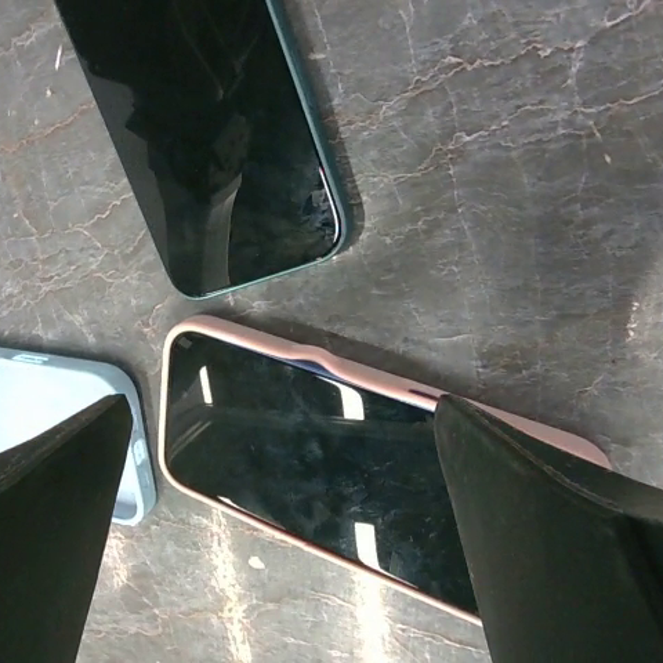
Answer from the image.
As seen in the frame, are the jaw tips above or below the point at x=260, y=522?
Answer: The jaw tips appear above the point at x=260, y=522 in the frame.
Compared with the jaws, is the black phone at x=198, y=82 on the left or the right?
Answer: Left, judging by the image.
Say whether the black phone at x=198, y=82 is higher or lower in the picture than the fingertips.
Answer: In the picture, the black phone at x=198, y=82 appears higher than the fingertips.
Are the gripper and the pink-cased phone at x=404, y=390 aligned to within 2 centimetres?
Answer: no
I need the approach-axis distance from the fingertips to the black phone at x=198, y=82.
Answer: Looks like 8 centimetres.
